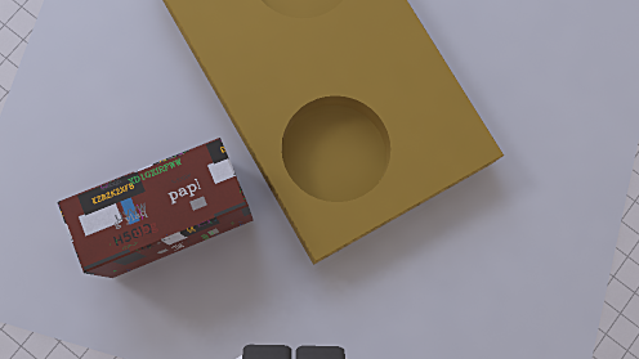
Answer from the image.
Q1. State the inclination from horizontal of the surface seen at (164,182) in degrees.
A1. 0 deg

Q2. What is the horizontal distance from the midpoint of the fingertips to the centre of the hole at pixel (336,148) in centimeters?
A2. 8.7 centimeters

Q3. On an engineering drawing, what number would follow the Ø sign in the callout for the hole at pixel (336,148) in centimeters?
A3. 4.9 centimeters

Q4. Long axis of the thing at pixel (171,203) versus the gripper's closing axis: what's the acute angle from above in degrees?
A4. 24 deg

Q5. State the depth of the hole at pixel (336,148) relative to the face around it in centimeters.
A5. 1.2 centimeters

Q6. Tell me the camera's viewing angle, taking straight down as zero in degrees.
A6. 13 deg

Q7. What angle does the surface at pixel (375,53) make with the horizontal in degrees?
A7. 0 deg

